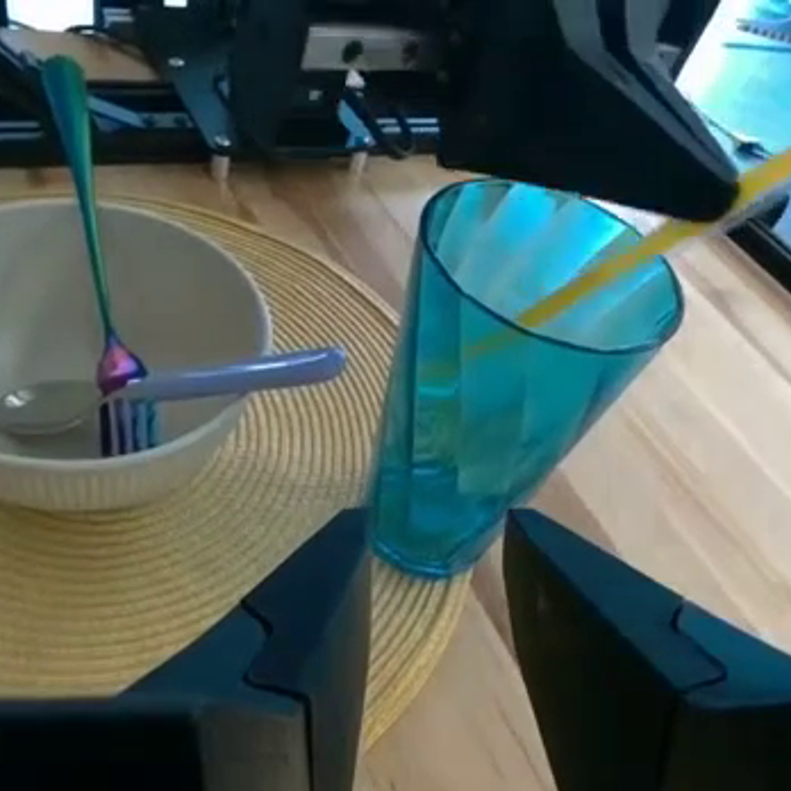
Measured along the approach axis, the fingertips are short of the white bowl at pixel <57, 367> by 0.24 meters.
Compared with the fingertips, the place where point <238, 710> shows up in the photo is lower.
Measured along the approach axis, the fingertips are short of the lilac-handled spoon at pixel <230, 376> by 0.17 meters.
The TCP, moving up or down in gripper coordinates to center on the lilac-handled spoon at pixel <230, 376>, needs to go 0.03 meters down.
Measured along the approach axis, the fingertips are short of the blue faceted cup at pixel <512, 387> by 0.12 meters.
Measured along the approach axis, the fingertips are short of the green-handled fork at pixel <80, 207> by 0.24 meters.
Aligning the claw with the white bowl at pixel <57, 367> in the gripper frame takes 0.16 meters left and 0.05 meters down.
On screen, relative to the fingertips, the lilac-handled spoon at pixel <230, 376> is higher.
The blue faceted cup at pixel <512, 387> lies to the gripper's right.
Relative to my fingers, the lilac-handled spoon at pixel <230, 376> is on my left.
